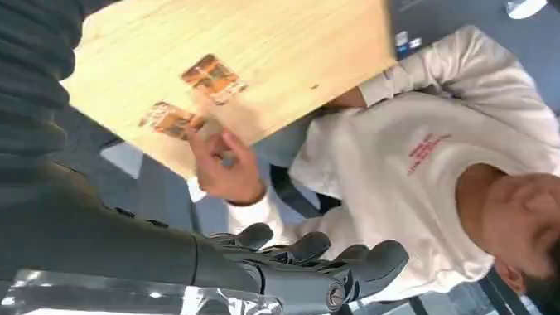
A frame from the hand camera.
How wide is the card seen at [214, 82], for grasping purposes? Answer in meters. 0.05 meters
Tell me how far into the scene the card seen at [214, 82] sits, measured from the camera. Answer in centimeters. 50 centimeters
